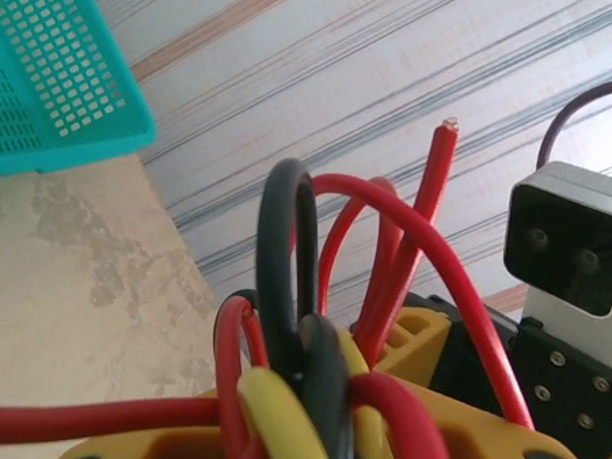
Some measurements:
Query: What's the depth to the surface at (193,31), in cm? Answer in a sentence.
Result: Measured from the camera, the surface at (193,31) is 72 centimetres away.
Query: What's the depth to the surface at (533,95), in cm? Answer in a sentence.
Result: Measured from the camera, the surface at (533,95) is 68 centimetres away.
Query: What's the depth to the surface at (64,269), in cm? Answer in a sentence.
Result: Measured from the camera, the surface at (64,269) is 50 centimetres away.
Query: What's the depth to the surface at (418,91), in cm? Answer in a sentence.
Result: Measured from the camera, the surface at (418,91) is 70 centimetres away.
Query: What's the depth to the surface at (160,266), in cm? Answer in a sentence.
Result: Measured from the camera, the surface at (160,266) is 66 centimetres away.
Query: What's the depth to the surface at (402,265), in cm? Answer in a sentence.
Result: Measured from the camera, the surface at (402,265) is 10 centimetres away.
